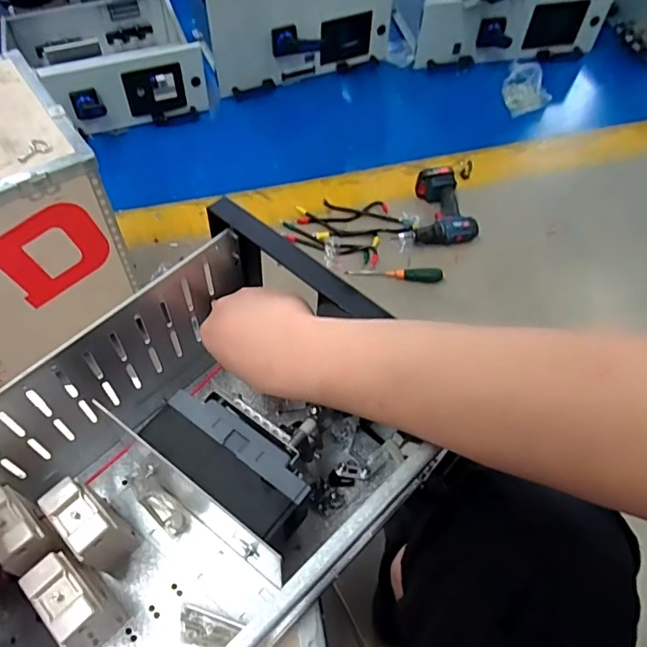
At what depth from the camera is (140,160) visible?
1611 mm

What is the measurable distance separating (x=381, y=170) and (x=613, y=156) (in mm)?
664

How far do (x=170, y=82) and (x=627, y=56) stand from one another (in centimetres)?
143.2

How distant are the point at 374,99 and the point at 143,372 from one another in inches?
63.93

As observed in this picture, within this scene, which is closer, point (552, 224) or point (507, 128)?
point (552, 224)

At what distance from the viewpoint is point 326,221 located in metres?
1.356

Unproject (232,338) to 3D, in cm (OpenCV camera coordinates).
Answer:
(-7.1, 1.3, 38.5)

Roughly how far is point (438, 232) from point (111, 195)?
1012mm

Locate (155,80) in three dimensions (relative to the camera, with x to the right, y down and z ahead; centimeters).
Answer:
(-50.6, -71.2, 154.8)

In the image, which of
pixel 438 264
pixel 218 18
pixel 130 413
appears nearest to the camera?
pixel 130 413

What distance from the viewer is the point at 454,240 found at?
1312 mm

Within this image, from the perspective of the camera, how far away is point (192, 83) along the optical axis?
5.167 ft

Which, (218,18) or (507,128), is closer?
(218,18)

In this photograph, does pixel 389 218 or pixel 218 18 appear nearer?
pixel 389 218

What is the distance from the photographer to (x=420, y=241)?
1302mm

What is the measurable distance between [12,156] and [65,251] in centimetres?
15.9

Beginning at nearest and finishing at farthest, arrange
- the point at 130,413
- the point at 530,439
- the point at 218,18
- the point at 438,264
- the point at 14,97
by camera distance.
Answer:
the point at 530,439 → the point at 130,413 → the point at 14,97 → the point at 438,264 → the point at 218,18

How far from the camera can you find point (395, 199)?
1.403m

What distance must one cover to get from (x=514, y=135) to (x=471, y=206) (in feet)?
1.676

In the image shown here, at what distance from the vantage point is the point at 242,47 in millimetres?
1585

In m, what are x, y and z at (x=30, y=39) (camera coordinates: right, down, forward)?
(-0.975, -0.931, 1.695)

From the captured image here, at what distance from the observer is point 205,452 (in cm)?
36.7

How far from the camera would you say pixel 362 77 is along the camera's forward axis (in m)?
1.826
